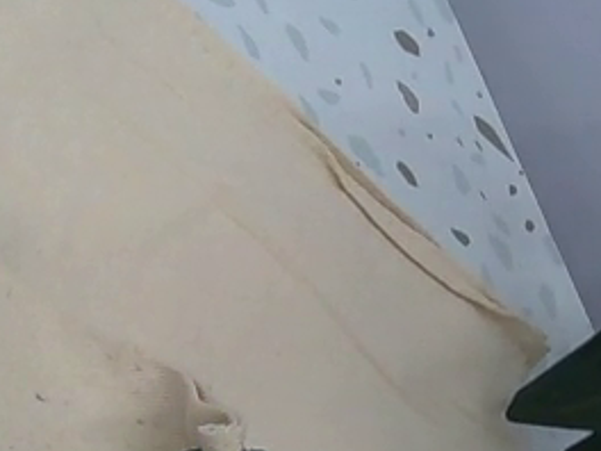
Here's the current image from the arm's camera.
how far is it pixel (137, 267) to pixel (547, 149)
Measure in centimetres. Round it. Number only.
32
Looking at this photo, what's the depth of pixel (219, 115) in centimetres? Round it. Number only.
30
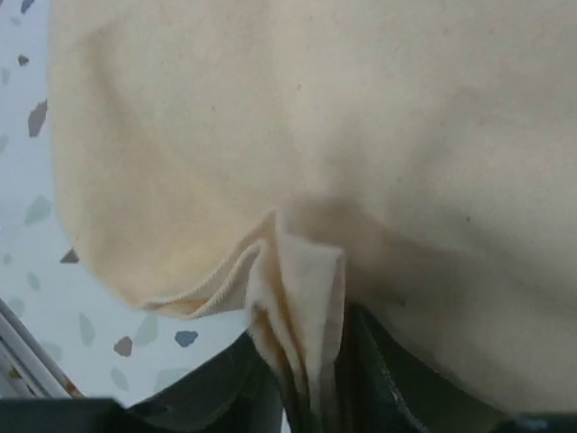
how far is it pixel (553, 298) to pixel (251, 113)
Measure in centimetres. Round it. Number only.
10
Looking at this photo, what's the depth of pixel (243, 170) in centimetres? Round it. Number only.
16
